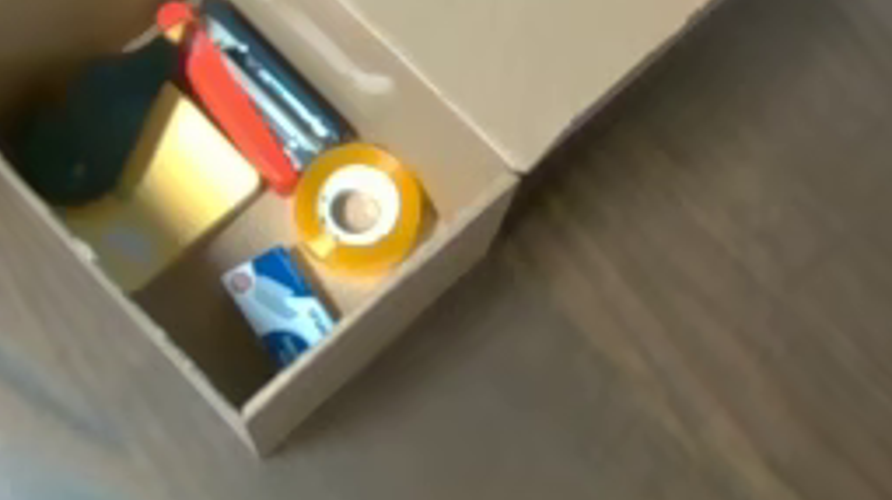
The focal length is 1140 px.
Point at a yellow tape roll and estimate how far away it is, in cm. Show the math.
Location: (358, 204)
Endpoints: (358, 145), (358, 274)
Size in pixels = 274 - 145 = 129 px
True size ≈ 5.8 cm
Distance from the camera = focal length × true size / size in pixels = 1140 × 5.8 / 129 = 51.3 cm
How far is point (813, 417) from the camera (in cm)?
48.6
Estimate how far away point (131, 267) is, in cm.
48.5
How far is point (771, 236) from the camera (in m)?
0.51
